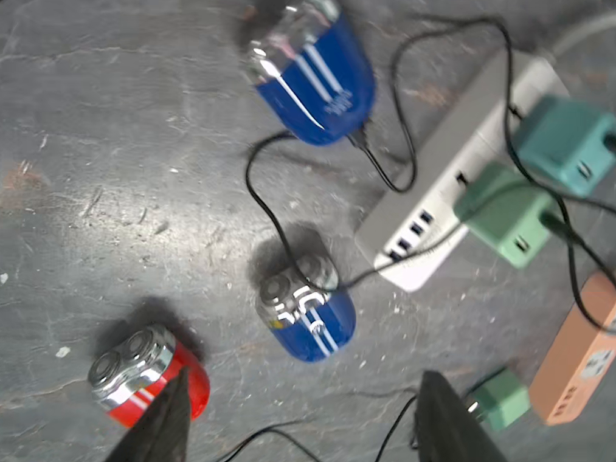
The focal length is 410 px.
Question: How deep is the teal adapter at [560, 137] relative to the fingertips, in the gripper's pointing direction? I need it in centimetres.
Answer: 14.7 cm

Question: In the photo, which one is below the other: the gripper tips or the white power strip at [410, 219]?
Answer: the gripper tips

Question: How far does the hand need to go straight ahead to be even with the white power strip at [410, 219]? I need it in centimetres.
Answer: 15.5 cm

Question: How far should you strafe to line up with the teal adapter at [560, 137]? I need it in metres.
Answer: 0.143 m right

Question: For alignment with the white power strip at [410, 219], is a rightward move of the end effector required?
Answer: yep

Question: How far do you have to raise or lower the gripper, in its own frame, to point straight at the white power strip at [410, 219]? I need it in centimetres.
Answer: 5.1 cm down

